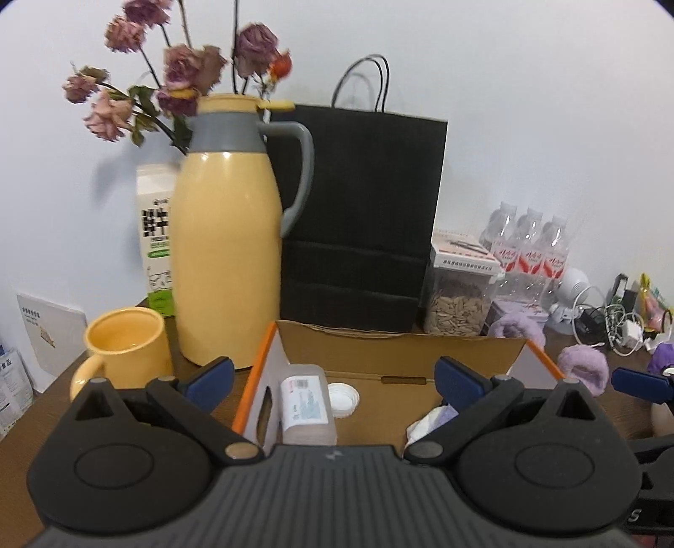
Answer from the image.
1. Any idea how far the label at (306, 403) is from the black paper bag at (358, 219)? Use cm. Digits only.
28.3
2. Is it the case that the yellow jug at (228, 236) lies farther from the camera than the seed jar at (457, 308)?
No.
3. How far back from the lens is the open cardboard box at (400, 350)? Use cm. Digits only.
36.1
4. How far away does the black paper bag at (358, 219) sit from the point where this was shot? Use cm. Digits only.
44.6
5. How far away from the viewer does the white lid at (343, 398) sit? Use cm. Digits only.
31.8
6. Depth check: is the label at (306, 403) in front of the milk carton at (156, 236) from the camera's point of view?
Yes.
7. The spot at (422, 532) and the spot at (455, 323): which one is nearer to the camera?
spot at (422, 532)
